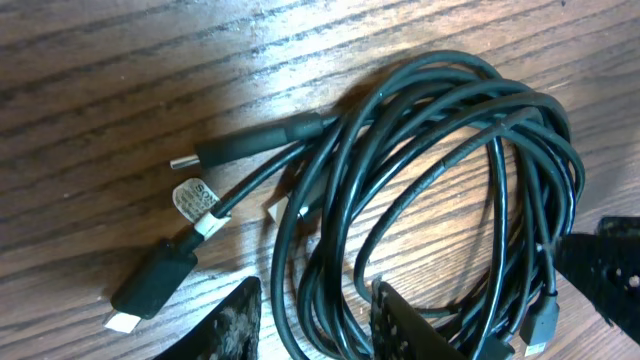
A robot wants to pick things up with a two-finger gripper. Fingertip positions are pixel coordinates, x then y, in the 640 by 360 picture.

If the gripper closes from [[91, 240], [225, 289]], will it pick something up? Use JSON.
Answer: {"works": true}

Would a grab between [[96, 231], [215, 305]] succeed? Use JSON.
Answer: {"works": true}

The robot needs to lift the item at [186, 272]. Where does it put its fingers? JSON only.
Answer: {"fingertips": [[118, 225], [221, 282]]}

